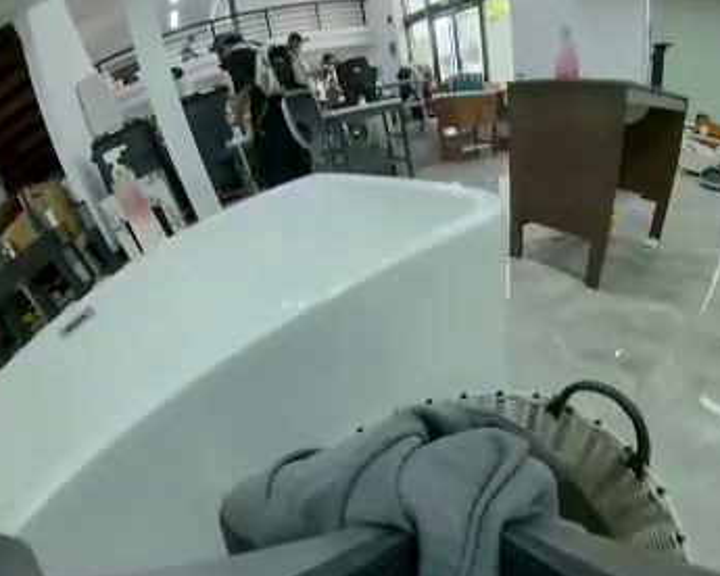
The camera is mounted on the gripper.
Distance from camera to the point at (247, 138) minus distance to the point at (620, 337): what is it? (in inches) A rough figure will do. Just the number.
72

Find out if the point at (533, 324) is farther than 80 in from the camera
no

Estimate the camera's range to the point at (570, 460). (in inches) A rough figure will do. Just the number.
11

Does the point at (685, 274) appear closer to the camera than the point at (184, 284) in this picture?
no

Can you estimate how far the point at (533, 324) is from the point at (570, 460)? (in inches) A rough figure will do. Just the number.
30

Quick one: depth of the point at (627, 462)? (in inches) A rough figure will do. Just the number.
8

